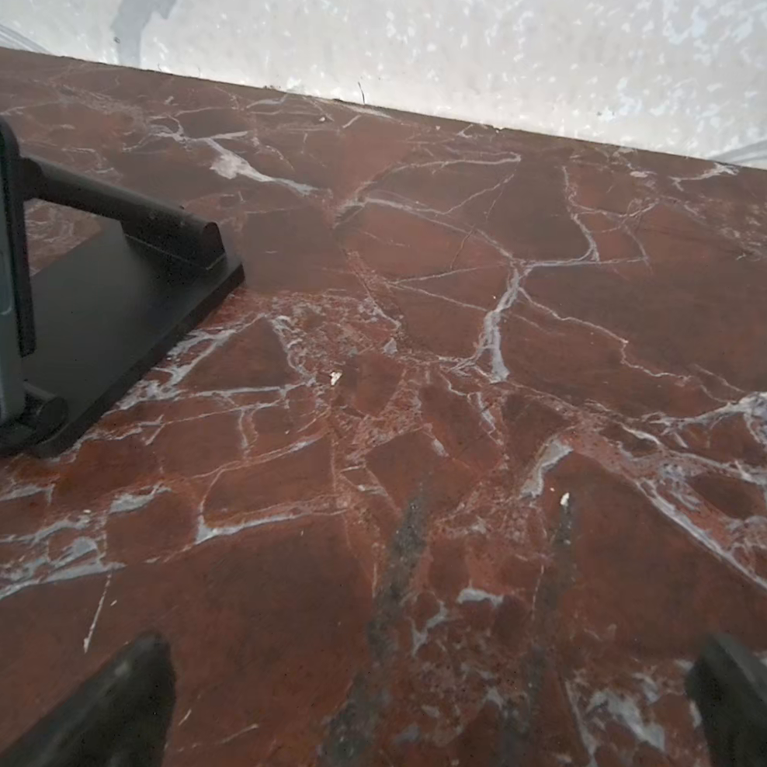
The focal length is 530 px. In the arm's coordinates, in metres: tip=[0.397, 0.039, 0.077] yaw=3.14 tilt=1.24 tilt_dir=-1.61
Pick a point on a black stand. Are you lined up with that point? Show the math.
Black stand: at (116, 300)
Spot straight below the gripper: (396, 741)
Gap right in the image ≈ -0.125 m
Gap up in the image ≈ 0.146 m
Image right, in the arm's axes = (cos(yaw), sin(yaw)) = (cos(3.14), sin(3.14)) = (-1.000, 0.002)
Image up, in the arm's axes = (-sin(yaw), cos(yaw)) = (-0.002, -1.000)
Move = gap right * image right + gap up * image up = -0.125 * (-1.000, 0.002) + 0.146 * (-0.002, -1.000) = (0.125, -0.146) m
New position = tip + move = (0.397, 0.039) + (0.125, -0.146) = (0.522, -0.107) m
Distance to move = sqrt(0.125^2 + (-0.146)^2) = 0.192 m
Lined up (within 0.02 m)? 0.192 >= 0.02, so no
